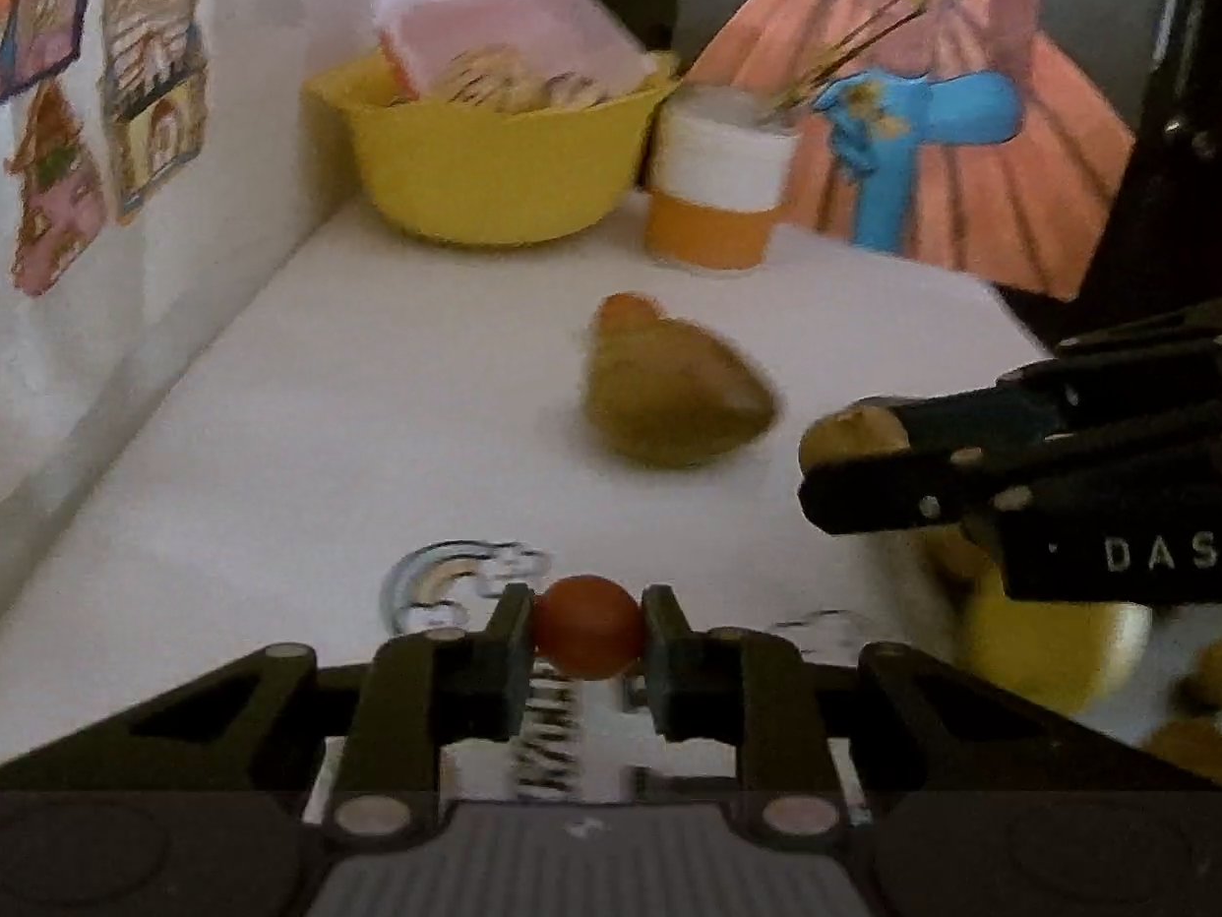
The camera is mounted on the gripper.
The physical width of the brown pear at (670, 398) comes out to 2.6 in.
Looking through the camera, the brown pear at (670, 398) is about 9.6 in away.
